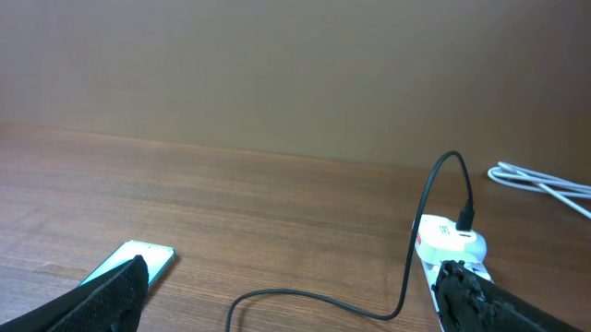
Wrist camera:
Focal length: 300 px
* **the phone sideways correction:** 15.8 centimetres to the left.
